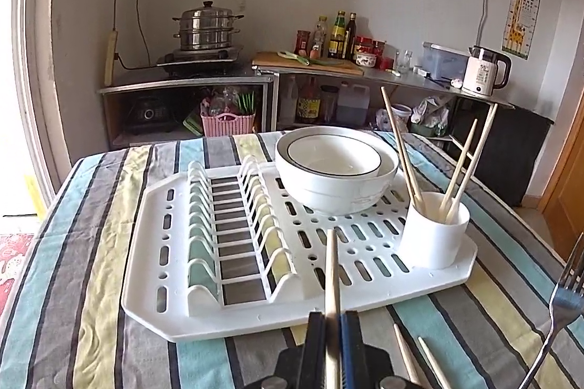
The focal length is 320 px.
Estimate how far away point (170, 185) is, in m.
0.42
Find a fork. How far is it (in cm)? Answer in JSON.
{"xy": [571, 292], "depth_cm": 14.6}
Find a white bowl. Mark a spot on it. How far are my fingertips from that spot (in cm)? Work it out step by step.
Where the fingertips would meet: at (330, 321), depth ≈ 13.1 cm
White bowl: at (331, 195), depth ≈ 35.3 cm
Ahead = object depth - fingertip depth = 35.3 - 13.1 = 22.2 cm
Right of the fingertips ≈ 0.1 cm
Down from the fingertips ≈ -8.1 cm
Straight-line distance = sqrt(ahead^2 + right^2 + down^2) = sqrt(22.2^2 + 0.1^2 + (-8.1)^2) = 23.6 cm
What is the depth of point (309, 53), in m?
1.32
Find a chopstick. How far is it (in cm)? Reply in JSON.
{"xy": [328, 275], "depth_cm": 14.4}
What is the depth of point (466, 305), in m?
0.32
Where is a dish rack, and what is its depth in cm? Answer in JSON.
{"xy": [226, 256], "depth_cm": 32.8}
